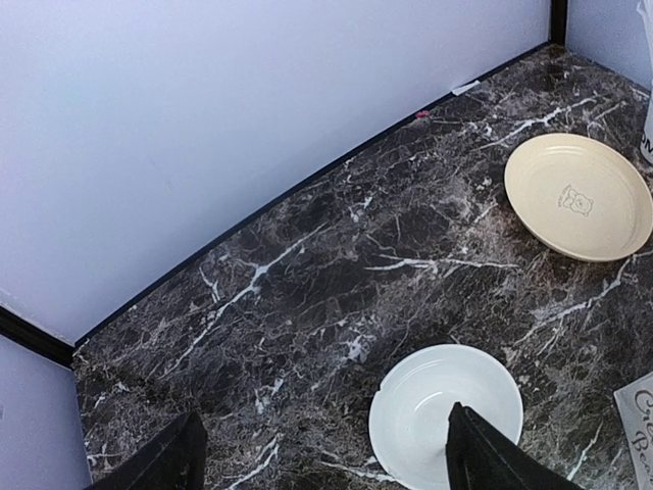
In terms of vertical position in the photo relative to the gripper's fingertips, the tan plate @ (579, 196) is further up.
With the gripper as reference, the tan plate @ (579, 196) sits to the right.
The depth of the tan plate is 34.2 centimetres.
